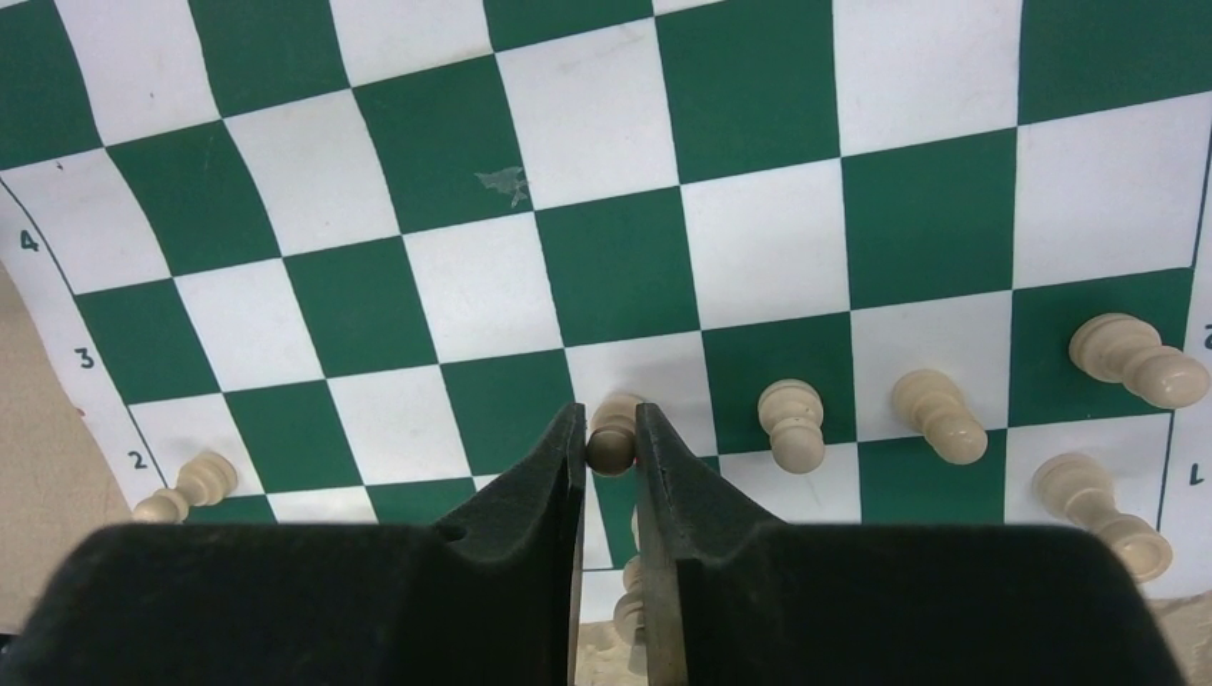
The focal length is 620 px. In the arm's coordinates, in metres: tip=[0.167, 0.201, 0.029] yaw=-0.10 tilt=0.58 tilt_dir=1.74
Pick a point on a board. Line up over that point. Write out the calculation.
Board: at (393, 222)
Spot straight below the gripper: (624, 387)
Gap right in the picture ~ -0.061 m
Gap up in the picture ~ 0.043 m
Picture right, in the arm's axes = (cos(yaw), sin(yaw)) = (cos(-0.10), sin(-0.10)) = (0.995, -0.100)
Picture up, in the arm's axes = (-sin(yaw), cos(yaw)) = (0.100, 0.995)
Move = gap right * picture right + gap up * picture up = -0.061 * (0.995, -0.100) + 0.043 * (0.100, 0.995) = (-0.056, 0.049) m
New position = tip + move = (0.167, 0.201) + (-0.056, 0.049) = (0.111, 0.250) m
Distance to move = sqrt((-0.056)**2 + 0.049**2) = 0.074 m
Lined up already (within 0.02 m)? 0.074 >= 0.02, so no
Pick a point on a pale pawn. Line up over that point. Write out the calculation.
Pale pawn: at (1116, 350)
Spot straight below the gripper: (624, 387)
Gap right in the picture ~ 0.112 m
Gap up in the picture ~ 0.018 m
Picture right, in the arm's axes = (cos(yaw), sin(yaw)) = (cos(-0.10), sin(-0.10)) = (0.995, -0.100)
Picture up, in the arm's axes = (-sin(yaw), cos(yaw)) = (0.100, 0.995)
Move = gap right * picture right + gap up * picture up = 0.112 * (0.995, -0.100) + 0.018 * (0.100, 0.995) = (0.113, 0.007) m
New position = tip + move = (0.167, 0.201) + (0.113, 0.007) = (0.280, 0.208) m
Distance to move = sqrt(0.113**2 + 0.007**2) = 0.113 m
Lined up already (within 0.02 m)? 0.113 >= 0.02, so no
